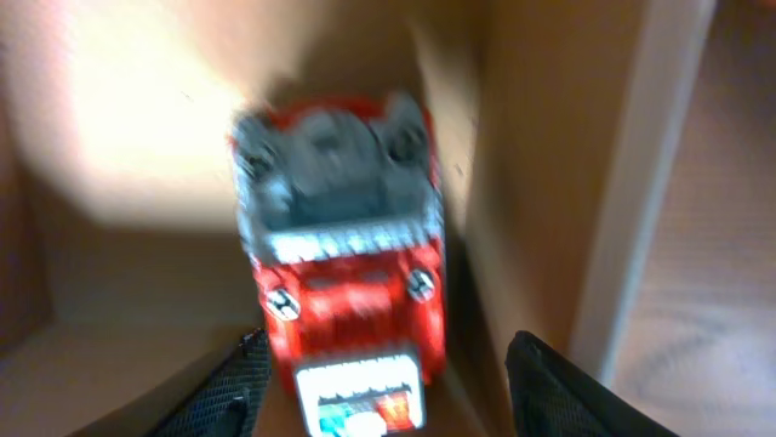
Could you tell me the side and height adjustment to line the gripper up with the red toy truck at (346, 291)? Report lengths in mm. 11 mm left; 5 mm up
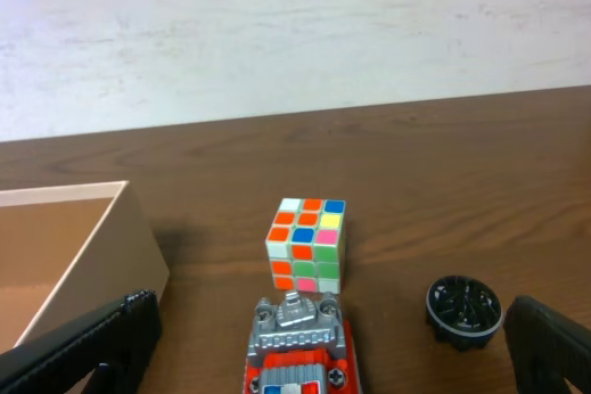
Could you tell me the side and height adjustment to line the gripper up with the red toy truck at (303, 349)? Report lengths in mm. 14 mm left; 90 mm down
